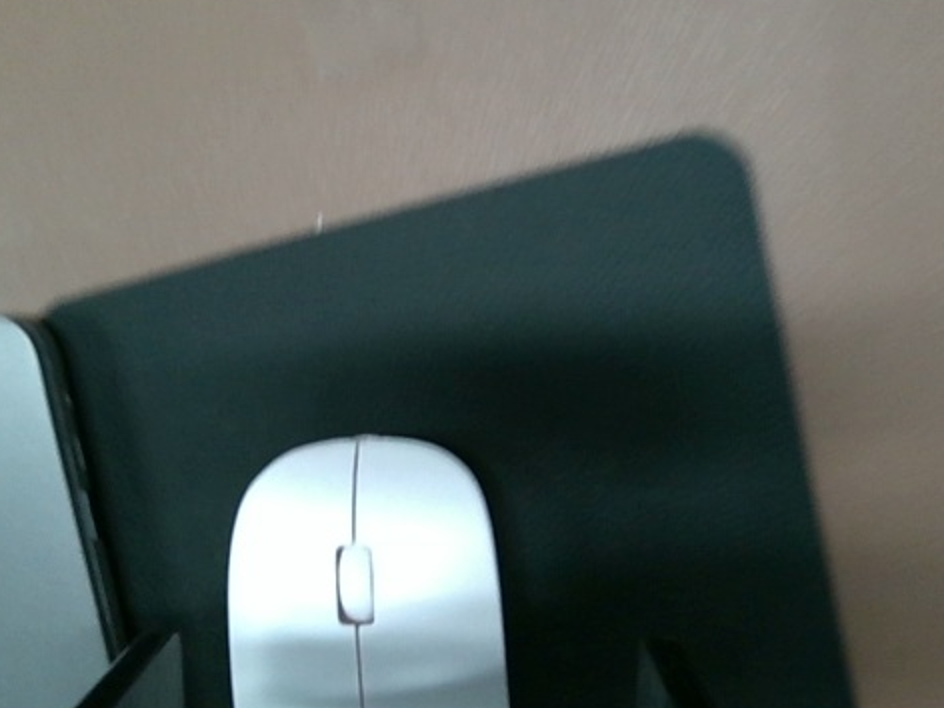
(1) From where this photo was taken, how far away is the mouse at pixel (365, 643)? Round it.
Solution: 6 inches.
